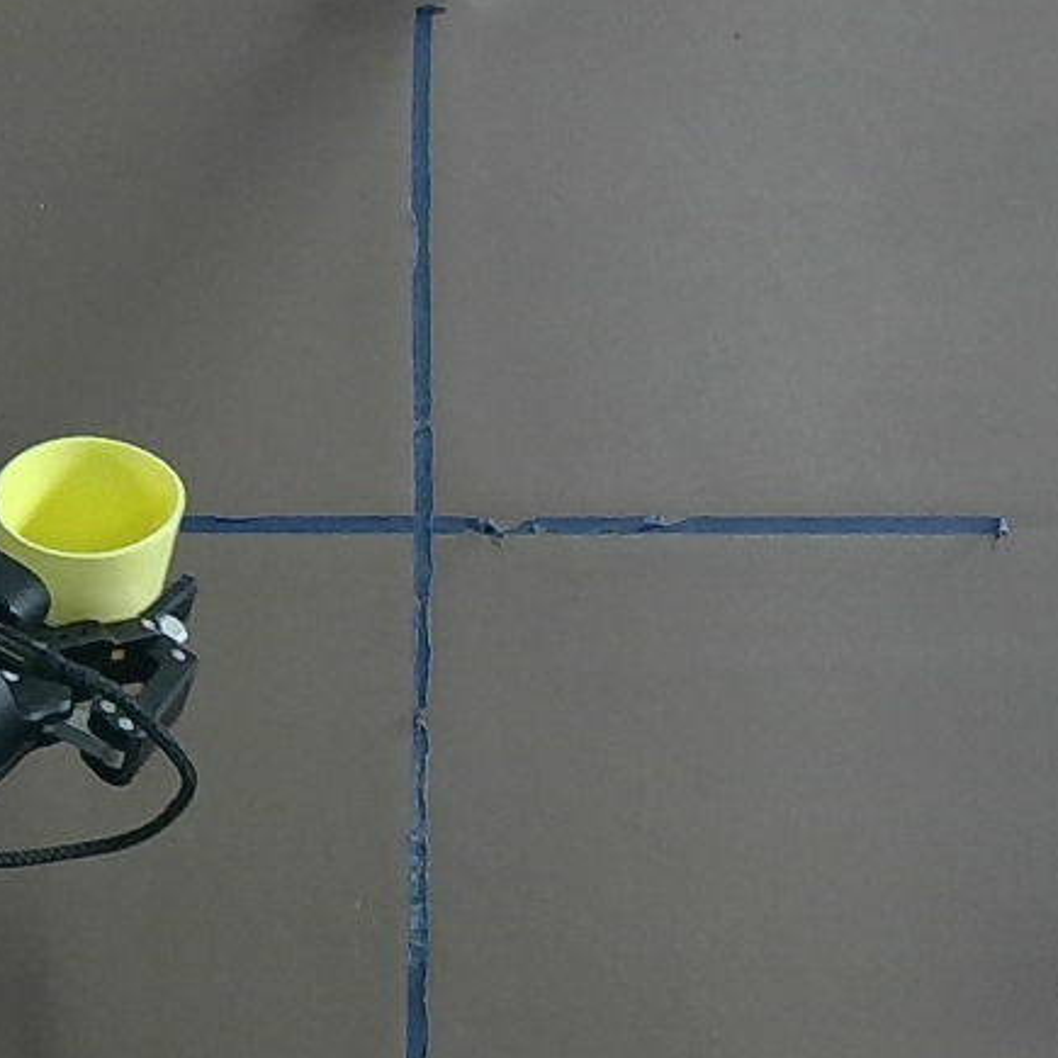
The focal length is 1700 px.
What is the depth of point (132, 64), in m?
1.002
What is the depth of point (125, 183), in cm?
97.5
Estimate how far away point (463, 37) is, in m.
1.015
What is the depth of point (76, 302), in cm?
94.2
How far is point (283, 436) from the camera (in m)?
0.916
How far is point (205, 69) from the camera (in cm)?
99.8
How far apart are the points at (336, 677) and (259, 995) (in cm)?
16.7
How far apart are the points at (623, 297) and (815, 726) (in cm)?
27.0
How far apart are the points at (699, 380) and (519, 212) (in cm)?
14.9
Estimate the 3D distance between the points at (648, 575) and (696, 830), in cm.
14.1
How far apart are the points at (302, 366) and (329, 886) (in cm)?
29.6
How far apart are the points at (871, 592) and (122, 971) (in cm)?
42.7
